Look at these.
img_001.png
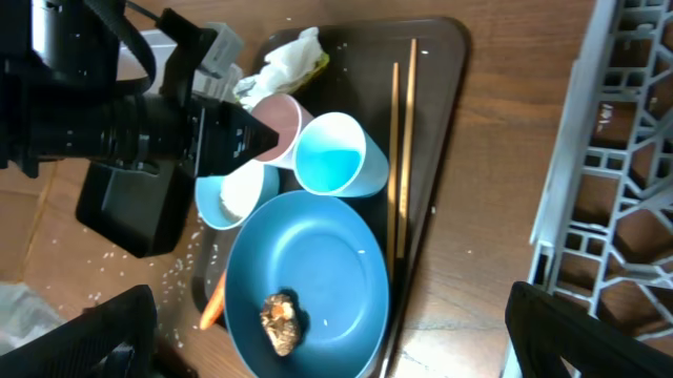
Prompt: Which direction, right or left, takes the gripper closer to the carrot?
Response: left

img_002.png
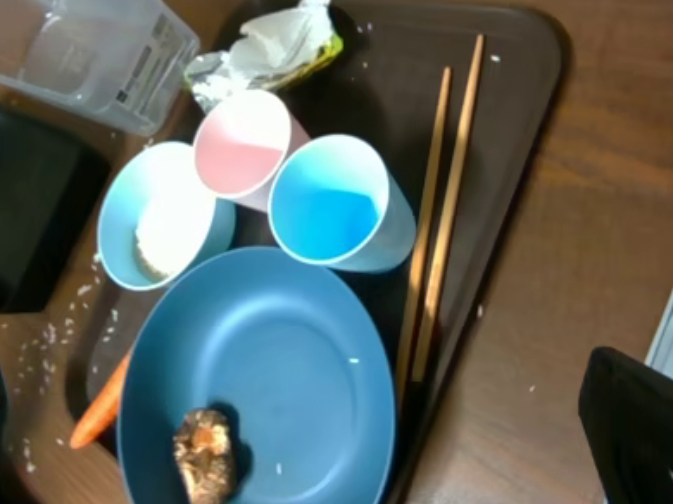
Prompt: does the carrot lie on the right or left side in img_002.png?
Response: left

